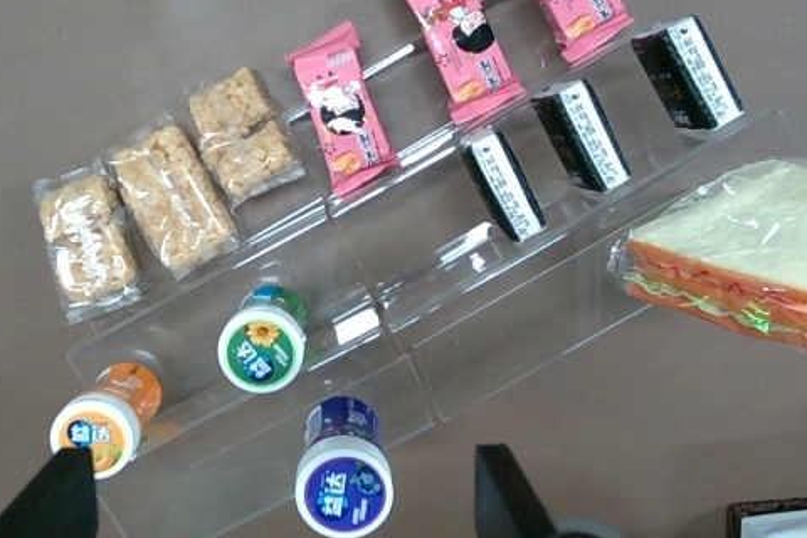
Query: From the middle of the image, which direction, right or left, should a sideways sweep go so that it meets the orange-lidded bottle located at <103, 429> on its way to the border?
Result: Left
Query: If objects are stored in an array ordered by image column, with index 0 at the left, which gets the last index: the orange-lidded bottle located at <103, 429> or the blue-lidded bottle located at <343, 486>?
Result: The blue-lidded bottle
